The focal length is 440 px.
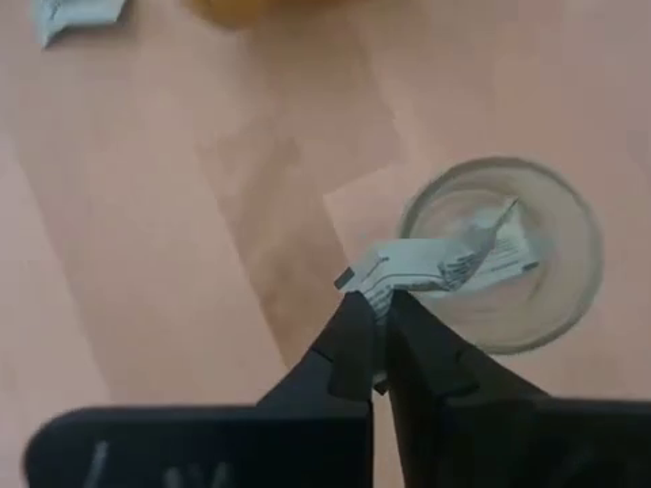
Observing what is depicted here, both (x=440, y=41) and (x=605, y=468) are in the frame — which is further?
(x=440, y=41)

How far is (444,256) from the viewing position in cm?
11.1

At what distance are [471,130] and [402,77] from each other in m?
0.041

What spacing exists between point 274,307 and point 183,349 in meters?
0.051

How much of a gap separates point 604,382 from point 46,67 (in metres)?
0.318

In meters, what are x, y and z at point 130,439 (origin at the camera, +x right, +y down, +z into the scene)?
(-0.016, 0.016, 0.036)

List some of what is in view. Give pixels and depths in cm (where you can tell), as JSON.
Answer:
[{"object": "narrow glass cup", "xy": [502, 255]}, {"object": "crumpled paper packet", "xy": [438, 265], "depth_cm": 10.9}]

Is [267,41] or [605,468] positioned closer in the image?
[605,468]

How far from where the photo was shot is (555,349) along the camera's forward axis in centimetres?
20.2

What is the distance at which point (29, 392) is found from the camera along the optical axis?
0.229m

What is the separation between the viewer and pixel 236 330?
0.218 m

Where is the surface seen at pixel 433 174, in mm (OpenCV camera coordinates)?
(51, -33, 209)

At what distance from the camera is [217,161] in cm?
22.0

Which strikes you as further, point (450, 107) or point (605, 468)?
point (450, 107)

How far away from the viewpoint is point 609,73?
20.1 centimetres

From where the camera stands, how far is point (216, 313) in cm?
21.9

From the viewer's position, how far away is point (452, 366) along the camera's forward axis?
0.067 m

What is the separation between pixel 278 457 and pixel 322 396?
0.023 m
